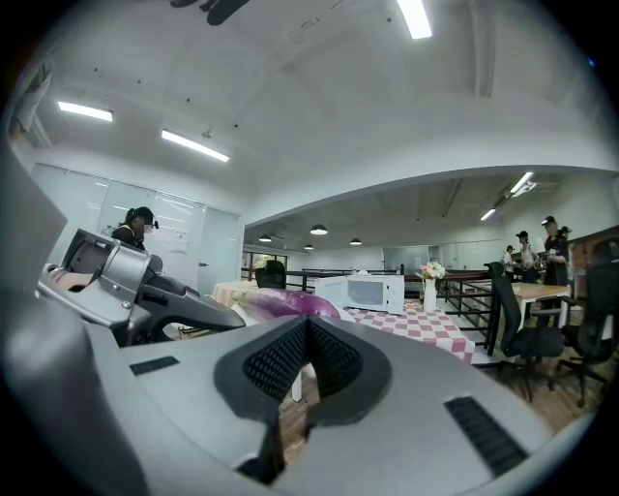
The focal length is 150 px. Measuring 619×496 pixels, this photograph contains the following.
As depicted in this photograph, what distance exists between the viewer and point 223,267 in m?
3.160

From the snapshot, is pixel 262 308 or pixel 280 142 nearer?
pixel 262 308

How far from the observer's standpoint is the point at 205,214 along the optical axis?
2.831m

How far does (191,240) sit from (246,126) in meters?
2.568

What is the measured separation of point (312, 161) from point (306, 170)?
222 millimetres

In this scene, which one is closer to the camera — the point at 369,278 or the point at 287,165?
the point at 369,278

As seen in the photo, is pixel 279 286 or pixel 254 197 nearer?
pixel 279 286

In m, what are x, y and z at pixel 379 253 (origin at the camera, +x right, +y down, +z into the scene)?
(2.770, 0.306, 5.634)

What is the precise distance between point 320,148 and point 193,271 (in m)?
3.562

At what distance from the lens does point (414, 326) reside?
61.1 centimetres

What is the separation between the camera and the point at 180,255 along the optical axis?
7.886ft

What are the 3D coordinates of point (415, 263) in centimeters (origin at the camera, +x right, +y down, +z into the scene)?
(417.8, 69.3, 515.5)

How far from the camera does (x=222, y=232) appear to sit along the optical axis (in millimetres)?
3162

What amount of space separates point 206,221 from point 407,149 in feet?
12.894

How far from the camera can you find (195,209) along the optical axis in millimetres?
2663

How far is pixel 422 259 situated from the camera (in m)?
5.004

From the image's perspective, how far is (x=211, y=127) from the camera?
6.780ft
